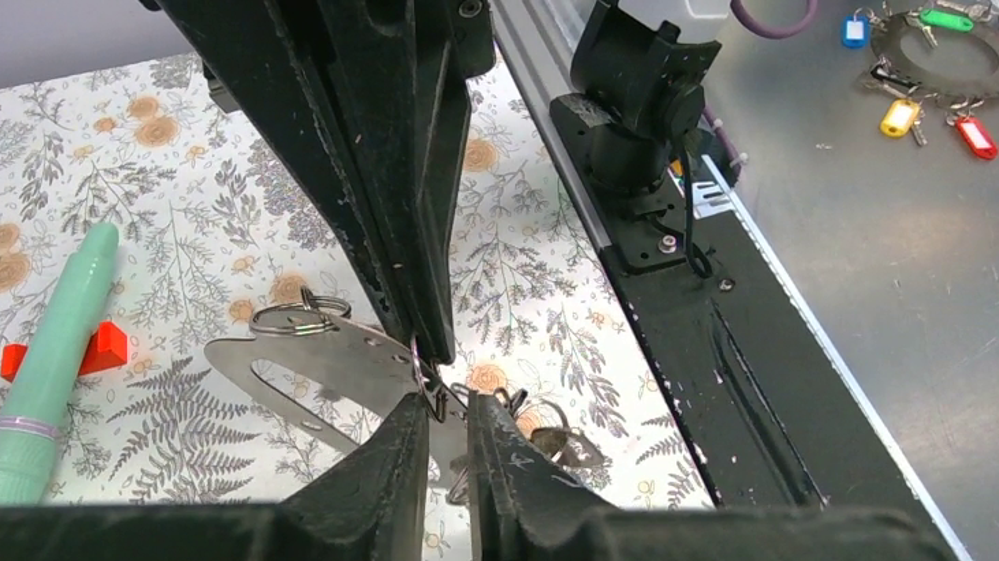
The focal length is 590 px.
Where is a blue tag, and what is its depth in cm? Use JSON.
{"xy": [857, 27], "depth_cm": 58.7}
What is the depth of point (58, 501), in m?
0.386
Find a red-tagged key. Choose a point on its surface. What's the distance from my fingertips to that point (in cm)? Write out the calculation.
Where the fingertips would meet: at (454, 407), depth ≈ 14.9 cm
Red-tagged key: at (973, 133), depth ≈ 51.3 cm
Forward = object depth - fingertip depth = 51.3 - 14.9 = 36.4 cm
Right of the fingertips ≈ 45.3 cm
Down from the fingertips ≈ -19.6 cm
Straight-line distance = √(forward² + right² + down²) = √(36.4² + 45.3² + (-19.6)²) = 61.3 cm
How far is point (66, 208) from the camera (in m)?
0.511
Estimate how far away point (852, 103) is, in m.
0.544
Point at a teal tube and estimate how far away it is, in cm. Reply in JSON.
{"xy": [7, 470], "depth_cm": 35.7}
